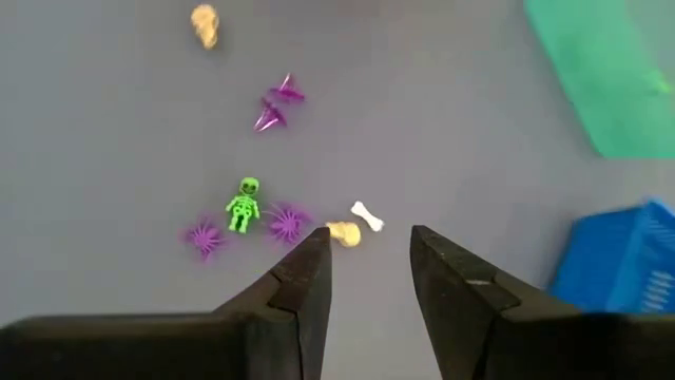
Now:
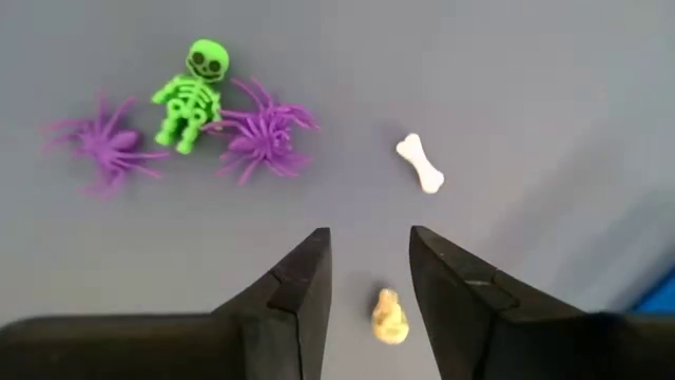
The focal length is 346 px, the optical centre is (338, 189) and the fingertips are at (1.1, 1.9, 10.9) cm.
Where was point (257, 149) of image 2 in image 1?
[282, 226]
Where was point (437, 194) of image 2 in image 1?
[381, 232]
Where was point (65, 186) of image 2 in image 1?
[183, 263]
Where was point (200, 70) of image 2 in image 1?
[246, 190]
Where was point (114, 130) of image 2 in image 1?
[207, 229]
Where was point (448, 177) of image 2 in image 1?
[386, 222]
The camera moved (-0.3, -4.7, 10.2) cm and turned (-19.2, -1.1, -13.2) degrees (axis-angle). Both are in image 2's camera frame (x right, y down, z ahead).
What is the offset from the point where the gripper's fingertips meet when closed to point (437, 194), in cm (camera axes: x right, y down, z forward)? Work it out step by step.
In image 1: (381, 232)
Lens distortion: small
Without the rotation = (381, 232) rotated by (19.2, 1.1, 13.2) degrees = (391, 125)
Shift in y = 125 - 194 = -69 px
Pixels from centre = 125 - 189 = -64 px
Depth = (focal length · move down - pixels from centre · move ahead) / shift = (346 · (-4.7) - (-64) · 10.2) / (-69) = (-1626.2 - (-652.8)) / (-69) = -973.4 / (-69) = 14.1 cm
Right of the camera = (x - centre x) · depth / focal length = (437 - 338) · 14.1 / 346 = 4.0 cm
Down from the camera = (y - centre y) · depth / focal length = (194 - 189) · 14.1 / 346 = 0.2 cm
Offset = (right, down, depth) - fingertips = (4.0, 0.2, 14.1) - (1.1, 1.9, 10.9) = (2.9, -1.7, 3.2) cm
Would the fingertips close on that exact spot? no
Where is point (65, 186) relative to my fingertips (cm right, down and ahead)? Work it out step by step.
In image 1: (183, 263)
Lens distortion: small
Without the rotation = (183, 263) rotated by (19.2, 1.1, 13.2) degrees = (191, 110)
Shift in x = 191 - 65 = 126 px
Pixels from centre = 191 - 338 = -147 px
Depth = (focal length · move right - pixels from centre · move ahead) / shift = (346 · (-0.3) - (-147) · 10.2) / 126 = (-103.8 - (-1499.4)) / 126 = 1395.6 / 126 = 11.1 cm
Right of the camera = (x - centre x) · depth / focal length = (65 - 338) · 11.1 / 346 = -8.8 cm
Down from the camera = (y - centre y) · depth / focal length = (186 - 189) · 11.1 / 346 = -0.1 cm
Offset = (right, down, depth) - fingertips = (-8.8, -0.1, 11.1) - (1.1, 1.9, 10.9) = (-9.9, -2.0, 0.2) cm
Would the fingertips close on that exact spot? no
